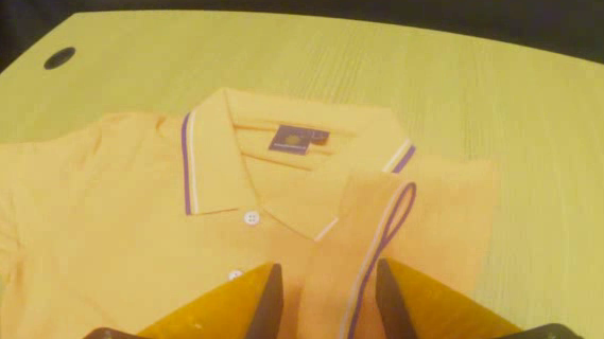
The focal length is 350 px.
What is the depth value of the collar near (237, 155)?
25.1 cm
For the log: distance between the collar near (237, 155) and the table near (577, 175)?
27.8 cm
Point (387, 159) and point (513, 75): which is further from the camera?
Point (513, 75)
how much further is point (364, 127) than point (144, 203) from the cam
3.9 cm
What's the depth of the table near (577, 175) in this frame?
21.5 cm
